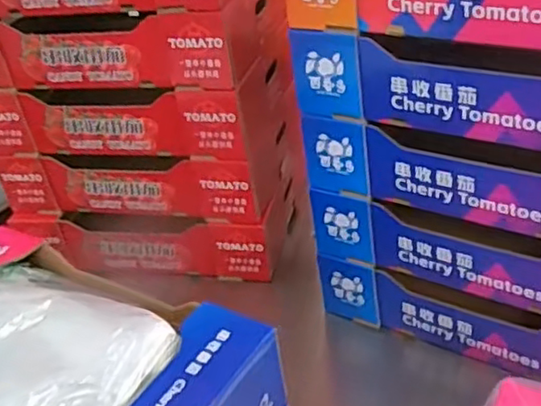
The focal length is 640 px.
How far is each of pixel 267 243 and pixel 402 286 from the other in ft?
0.723

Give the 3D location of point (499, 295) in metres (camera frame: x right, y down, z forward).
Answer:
(0.254, 0.101, 0.713)

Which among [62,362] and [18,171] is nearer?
[62,362]

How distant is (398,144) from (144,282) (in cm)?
51.7

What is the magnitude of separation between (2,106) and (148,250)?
0.289 meters

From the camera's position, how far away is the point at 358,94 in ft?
2.172

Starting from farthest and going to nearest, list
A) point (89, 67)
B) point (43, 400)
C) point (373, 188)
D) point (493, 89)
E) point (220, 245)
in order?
point (220, 245), point (89, 67), point (373, 188), point (493, 89), point (43, 400)

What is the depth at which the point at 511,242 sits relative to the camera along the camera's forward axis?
663mm

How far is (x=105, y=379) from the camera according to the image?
0.572 m

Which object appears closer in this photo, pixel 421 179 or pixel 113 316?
pixel 113 316

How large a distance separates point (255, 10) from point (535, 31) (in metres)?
0.424

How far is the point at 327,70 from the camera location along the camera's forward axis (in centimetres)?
66.6

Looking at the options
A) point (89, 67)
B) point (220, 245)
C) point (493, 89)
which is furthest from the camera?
point (220, 245)

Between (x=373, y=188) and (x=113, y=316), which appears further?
(x=373, y=188)

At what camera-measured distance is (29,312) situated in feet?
2.091

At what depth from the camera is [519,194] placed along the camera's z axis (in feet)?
2.046

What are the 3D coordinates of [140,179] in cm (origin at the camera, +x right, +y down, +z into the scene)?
(-18.2, -3.5, 92.5)

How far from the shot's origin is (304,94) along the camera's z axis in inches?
27.70

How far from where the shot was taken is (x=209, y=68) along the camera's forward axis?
0.786m

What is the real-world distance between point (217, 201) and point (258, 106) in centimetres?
14.3

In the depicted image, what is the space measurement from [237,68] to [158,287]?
0.394 meters

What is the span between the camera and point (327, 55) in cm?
65.5

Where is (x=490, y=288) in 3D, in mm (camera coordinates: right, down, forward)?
(246, 95, 716)
